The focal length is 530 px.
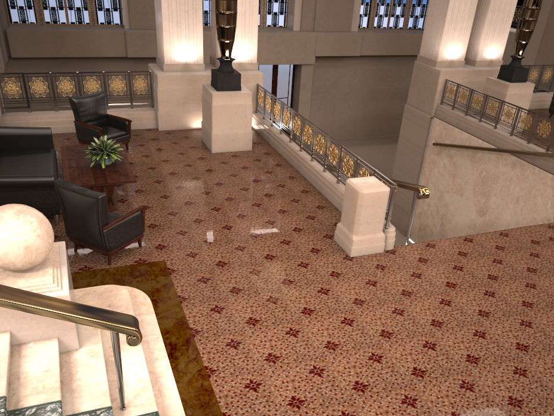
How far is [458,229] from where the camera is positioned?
37.0 feet

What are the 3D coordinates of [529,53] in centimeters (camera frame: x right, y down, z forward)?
(715, -434, 1552)

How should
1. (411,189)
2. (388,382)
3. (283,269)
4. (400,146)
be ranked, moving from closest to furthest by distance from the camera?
(388,382) → (283,269) → (411,189) → (400,146)

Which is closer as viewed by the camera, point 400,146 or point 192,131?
point 192,131

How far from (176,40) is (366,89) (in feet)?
36.3

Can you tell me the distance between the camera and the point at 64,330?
3.84m

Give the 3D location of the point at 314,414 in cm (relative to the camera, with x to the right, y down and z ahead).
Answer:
(29, 157, 386)

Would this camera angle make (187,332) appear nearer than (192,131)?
Yes

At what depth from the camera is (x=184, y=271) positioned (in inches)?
220

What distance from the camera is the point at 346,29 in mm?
17877

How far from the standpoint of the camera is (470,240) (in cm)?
662

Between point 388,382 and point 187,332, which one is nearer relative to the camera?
point 388,382

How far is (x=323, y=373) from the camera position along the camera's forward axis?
4.28 metres

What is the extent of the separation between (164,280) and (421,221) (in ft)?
27.9

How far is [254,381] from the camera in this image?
4144 mm

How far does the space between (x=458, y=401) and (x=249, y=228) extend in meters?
3.36

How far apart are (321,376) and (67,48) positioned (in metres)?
13.6

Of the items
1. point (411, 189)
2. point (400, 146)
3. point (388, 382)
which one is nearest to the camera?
point (388, 382)

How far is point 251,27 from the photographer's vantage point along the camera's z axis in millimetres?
9989

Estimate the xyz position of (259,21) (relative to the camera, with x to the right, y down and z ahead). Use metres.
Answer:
(-0.56, -5.80, 17.43)

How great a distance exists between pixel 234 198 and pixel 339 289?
2.49m

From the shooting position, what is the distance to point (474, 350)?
4.65 meters

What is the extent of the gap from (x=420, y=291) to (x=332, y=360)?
1.55 m
